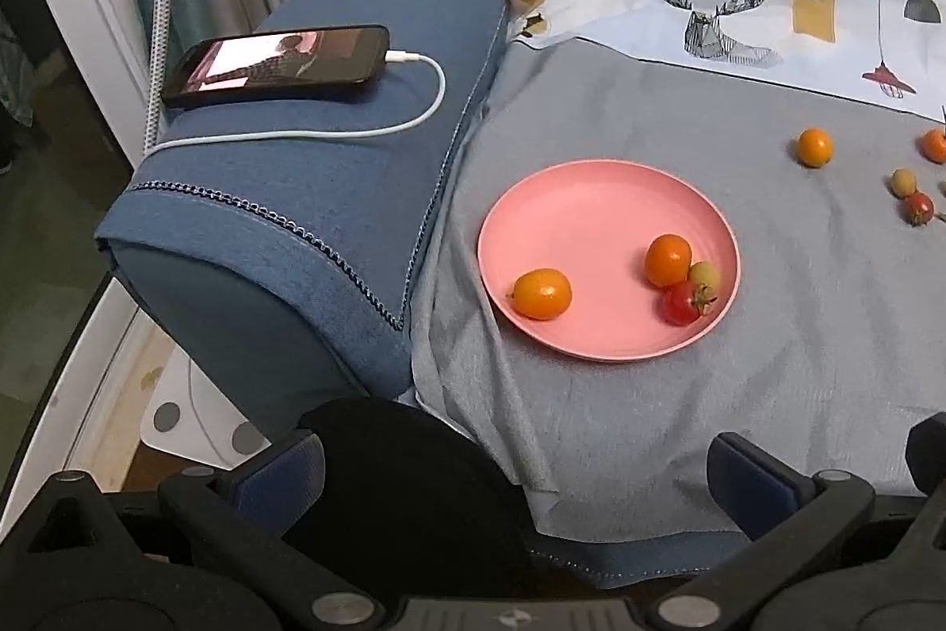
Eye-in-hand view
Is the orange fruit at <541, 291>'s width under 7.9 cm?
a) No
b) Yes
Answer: b
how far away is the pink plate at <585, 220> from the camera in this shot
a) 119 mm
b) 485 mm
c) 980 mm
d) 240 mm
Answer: b
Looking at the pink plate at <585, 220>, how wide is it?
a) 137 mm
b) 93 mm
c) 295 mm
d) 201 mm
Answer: d
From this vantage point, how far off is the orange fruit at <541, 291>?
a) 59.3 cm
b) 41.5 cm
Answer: b
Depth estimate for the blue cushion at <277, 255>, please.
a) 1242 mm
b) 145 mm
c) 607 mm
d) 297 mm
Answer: d
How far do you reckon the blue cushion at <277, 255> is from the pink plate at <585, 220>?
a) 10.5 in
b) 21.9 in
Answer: a
